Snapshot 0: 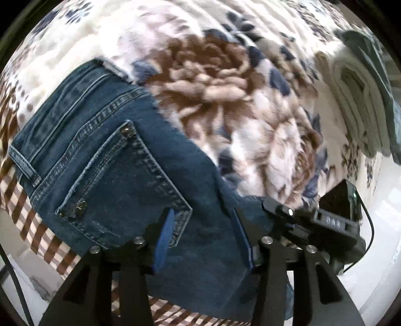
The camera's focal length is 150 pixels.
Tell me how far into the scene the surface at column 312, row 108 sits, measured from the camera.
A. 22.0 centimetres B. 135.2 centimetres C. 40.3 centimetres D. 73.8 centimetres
A

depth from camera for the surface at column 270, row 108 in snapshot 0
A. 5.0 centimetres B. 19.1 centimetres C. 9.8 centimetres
B

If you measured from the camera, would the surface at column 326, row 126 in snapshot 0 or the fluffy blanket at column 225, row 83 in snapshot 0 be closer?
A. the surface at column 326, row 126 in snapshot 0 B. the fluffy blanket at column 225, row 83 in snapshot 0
B

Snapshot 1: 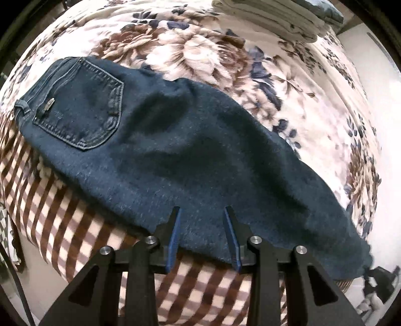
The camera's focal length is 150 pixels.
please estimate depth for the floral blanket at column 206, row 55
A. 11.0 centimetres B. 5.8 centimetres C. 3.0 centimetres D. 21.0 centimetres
D

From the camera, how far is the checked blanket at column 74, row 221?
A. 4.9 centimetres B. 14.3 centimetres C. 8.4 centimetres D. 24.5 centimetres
B

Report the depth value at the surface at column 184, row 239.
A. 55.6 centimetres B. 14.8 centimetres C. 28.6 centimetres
B

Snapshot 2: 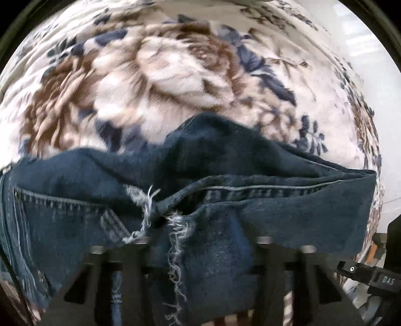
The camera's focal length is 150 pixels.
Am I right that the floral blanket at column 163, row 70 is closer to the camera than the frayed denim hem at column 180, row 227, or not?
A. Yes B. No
B

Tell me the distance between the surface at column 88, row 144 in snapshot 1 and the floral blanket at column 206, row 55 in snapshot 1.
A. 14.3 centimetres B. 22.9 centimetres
B

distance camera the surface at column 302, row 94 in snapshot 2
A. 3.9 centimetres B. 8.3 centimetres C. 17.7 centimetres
C

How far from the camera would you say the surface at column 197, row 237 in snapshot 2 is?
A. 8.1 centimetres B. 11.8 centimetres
B

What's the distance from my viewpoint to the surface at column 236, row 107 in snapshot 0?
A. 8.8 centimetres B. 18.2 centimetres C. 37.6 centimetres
B

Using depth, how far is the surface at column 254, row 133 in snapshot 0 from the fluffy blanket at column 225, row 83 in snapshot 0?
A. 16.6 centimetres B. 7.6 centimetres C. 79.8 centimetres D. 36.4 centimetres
B

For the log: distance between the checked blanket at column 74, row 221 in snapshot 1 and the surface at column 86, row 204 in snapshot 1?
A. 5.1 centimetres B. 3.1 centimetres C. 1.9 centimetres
B

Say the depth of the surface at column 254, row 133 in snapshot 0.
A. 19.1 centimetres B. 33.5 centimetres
A

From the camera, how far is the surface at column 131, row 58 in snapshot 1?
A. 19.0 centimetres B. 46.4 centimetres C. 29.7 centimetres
A

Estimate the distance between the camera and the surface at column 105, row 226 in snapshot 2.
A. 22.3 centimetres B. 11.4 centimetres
B

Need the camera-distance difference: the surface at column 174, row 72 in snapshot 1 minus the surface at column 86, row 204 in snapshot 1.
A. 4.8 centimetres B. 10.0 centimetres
A

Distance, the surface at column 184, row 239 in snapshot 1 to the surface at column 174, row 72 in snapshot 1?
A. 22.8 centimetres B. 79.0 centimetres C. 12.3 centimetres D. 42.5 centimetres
A

